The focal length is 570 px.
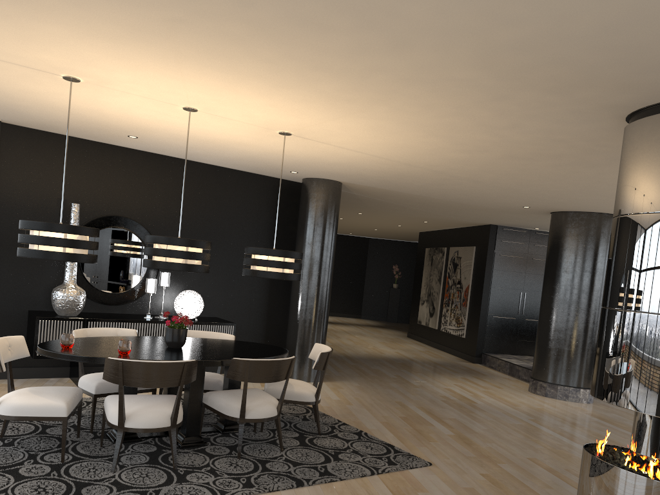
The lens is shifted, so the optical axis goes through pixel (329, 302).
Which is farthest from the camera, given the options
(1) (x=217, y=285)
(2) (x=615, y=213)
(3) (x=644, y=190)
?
(1) (x=217, y=285)

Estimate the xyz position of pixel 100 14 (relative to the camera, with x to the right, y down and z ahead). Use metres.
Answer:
(-1.18, -1.48, 2.93)

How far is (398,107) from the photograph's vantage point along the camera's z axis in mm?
4029

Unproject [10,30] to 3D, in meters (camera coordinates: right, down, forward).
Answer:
(-1.85, -1.57, 3.29)

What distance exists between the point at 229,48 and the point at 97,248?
1.86 meters

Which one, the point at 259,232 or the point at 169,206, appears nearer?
the point at 169,206

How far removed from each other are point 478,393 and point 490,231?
13.2 ft

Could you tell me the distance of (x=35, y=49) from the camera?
11.8 feet

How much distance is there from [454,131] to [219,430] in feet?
10.5

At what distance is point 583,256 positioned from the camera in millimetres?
8134

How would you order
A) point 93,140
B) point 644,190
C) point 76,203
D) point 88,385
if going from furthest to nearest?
point 93,140 > point 76,203 > point 88,385 > point 644,190

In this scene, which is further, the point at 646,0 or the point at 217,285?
the point at 217,285

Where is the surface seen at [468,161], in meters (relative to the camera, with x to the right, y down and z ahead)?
(1.35, -1.38, 5.57)

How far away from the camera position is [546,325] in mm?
8450

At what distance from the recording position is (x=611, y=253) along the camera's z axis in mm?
3701

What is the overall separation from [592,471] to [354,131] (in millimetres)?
3163

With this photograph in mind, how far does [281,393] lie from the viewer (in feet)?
16.9

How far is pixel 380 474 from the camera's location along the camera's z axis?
4452mm

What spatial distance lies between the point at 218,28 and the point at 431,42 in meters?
1.10

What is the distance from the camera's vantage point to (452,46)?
2879 millimetres

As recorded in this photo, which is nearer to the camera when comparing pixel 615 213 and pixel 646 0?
pixel 646 0

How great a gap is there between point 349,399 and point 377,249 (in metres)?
12.5

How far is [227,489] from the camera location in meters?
3.81
